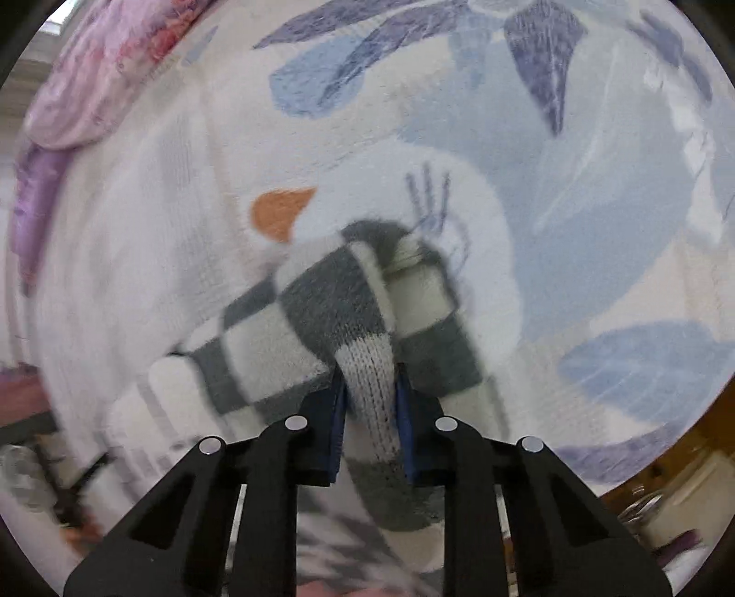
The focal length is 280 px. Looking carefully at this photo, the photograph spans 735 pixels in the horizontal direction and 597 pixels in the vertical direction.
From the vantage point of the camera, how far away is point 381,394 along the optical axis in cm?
11.2

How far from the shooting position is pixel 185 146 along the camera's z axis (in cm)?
15.1

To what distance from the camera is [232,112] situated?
0.463ft
